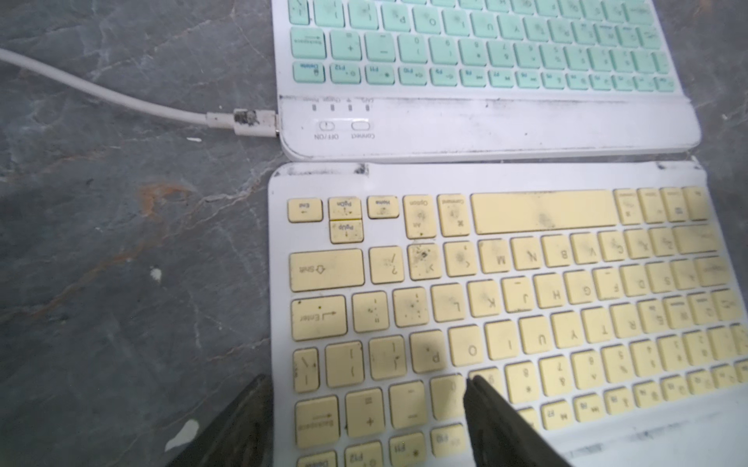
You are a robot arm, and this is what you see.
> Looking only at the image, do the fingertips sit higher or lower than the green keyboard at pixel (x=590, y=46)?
Lower.
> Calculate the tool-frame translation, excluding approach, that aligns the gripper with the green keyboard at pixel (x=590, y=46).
Right 13.3 centimeters; up 11.3 centimeters.
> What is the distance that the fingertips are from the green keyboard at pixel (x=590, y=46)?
Approx. 21.7 centimeters.
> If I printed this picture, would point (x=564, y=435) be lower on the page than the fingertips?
Yes.
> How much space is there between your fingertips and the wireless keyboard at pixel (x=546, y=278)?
Approx. 9.3 centimeters.
